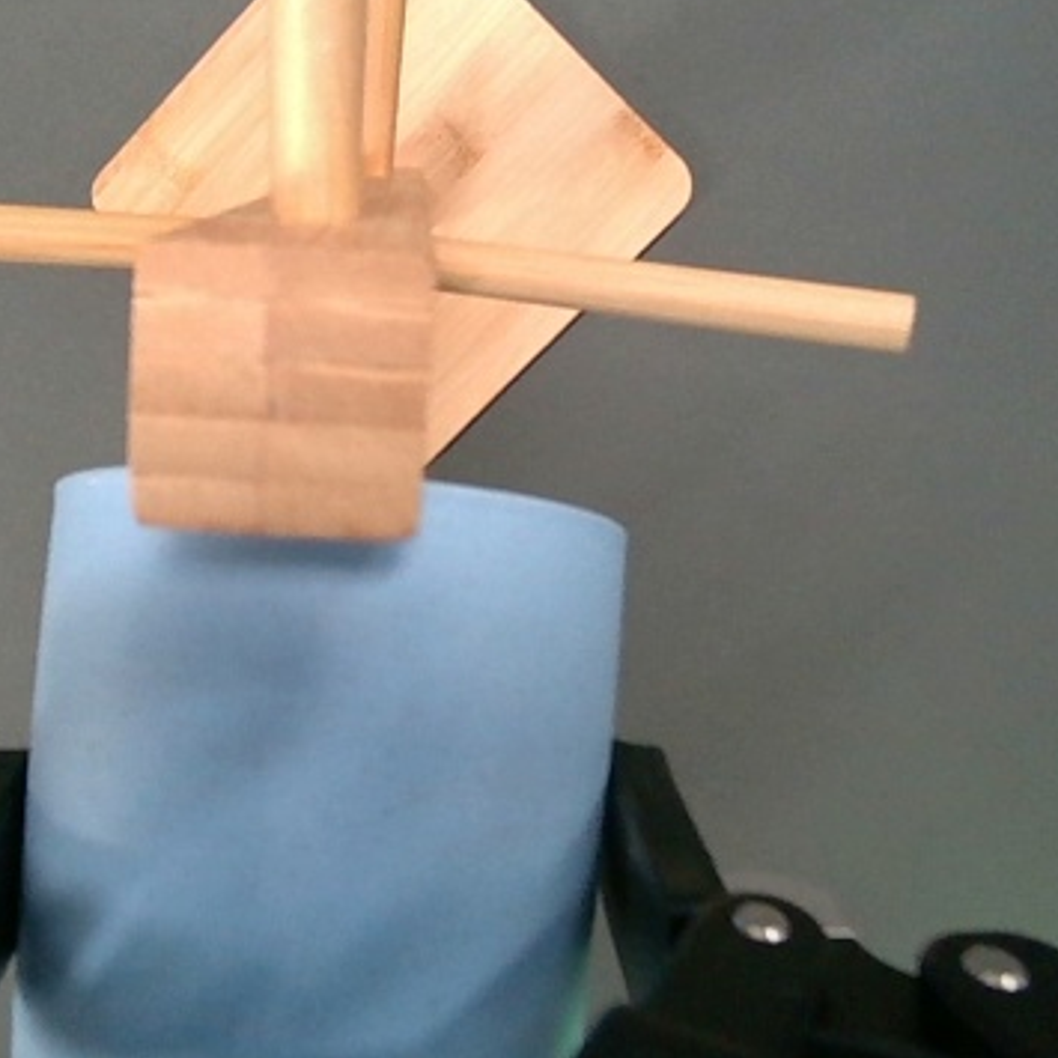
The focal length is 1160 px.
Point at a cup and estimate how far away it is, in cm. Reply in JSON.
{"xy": [320, 758], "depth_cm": 11.8}
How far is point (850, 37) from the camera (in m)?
0.413
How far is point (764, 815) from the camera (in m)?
0.477
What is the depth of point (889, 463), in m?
0.445
